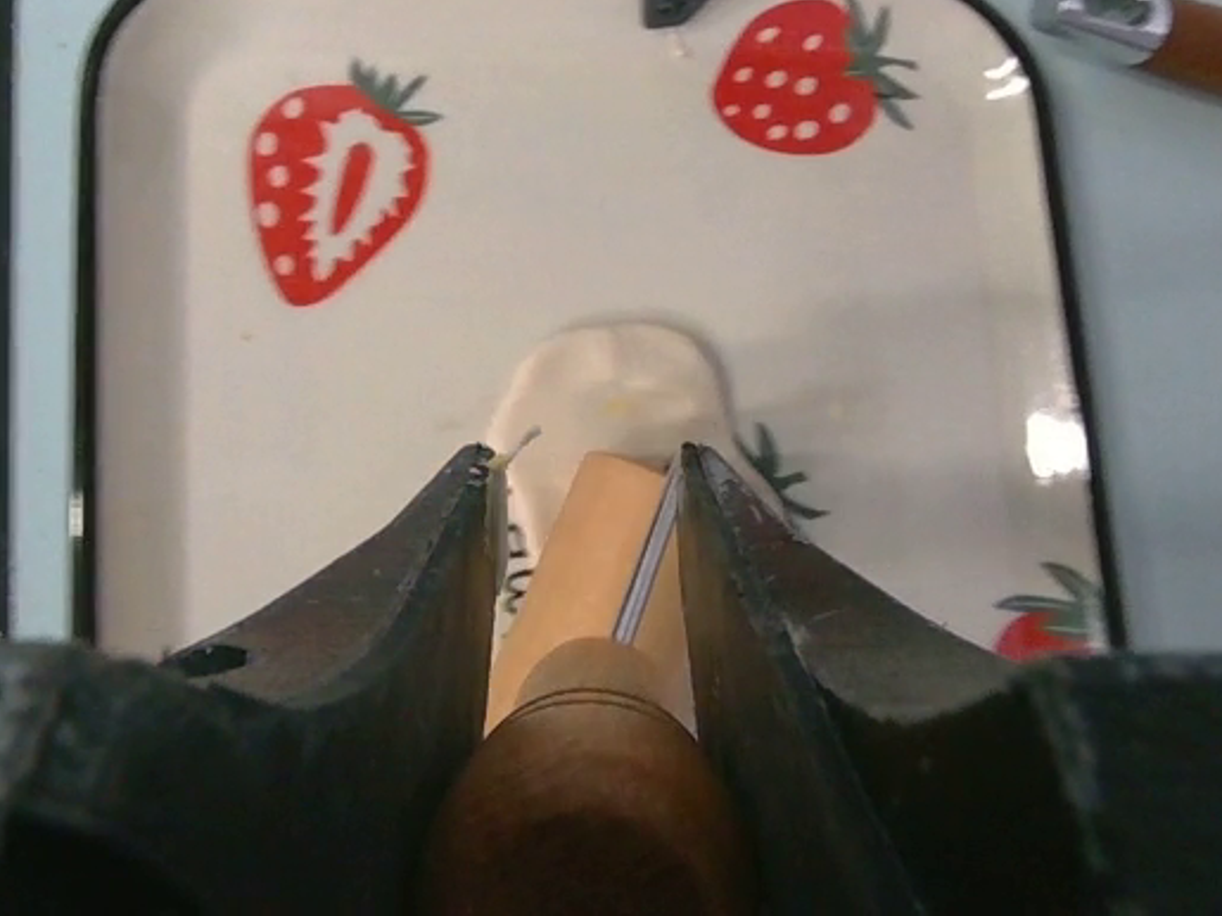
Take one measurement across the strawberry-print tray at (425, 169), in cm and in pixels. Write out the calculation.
True size ≈ 26.4 cm
Opposite edges: (93, 300), (1066, 300)
Size in pixels = 1066 - 93 = 973 px
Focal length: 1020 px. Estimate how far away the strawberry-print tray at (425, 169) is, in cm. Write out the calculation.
Distance = focal length × true size / size in pixels = 1020 × 26.4 / 973 = 27.7 cm
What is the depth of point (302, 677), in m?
0.071
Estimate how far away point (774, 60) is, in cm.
30.0
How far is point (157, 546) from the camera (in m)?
0.243
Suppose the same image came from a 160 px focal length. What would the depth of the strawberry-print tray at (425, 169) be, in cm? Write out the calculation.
Distance = focal length × true size / size in pixels = 160 × 26.4 / 973 = 4.3 cm
